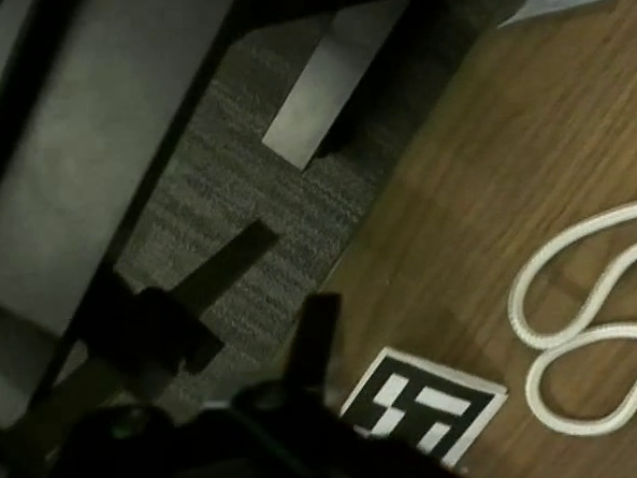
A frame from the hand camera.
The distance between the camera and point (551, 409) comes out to 364 mm.
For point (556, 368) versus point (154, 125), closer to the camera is point (154, 125).
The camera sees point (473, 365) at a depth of 368 mm.
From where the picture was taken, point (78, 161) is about 261 mm away.
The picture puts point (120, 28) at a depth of 237 mm.
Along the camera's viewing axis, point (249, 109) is 1216 mm out.
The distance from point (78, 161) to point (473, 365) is 202 mm.
